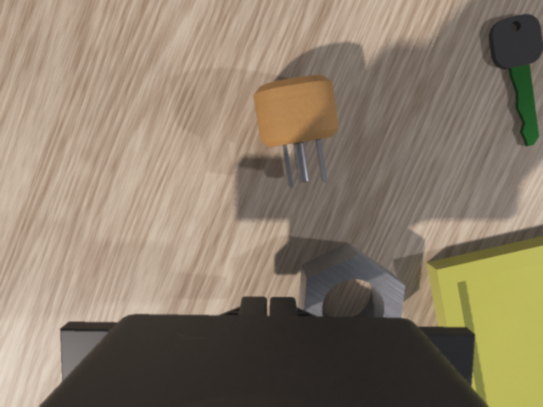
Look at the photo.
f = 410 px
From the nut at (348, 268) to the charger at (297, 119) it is 60 millimetres.
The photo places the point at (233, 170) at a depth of 173 millimetres.
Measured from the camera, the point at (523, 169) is 175 millimetres away.
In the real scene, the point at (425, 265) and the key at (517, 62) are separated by 91 millimetres, point to point.
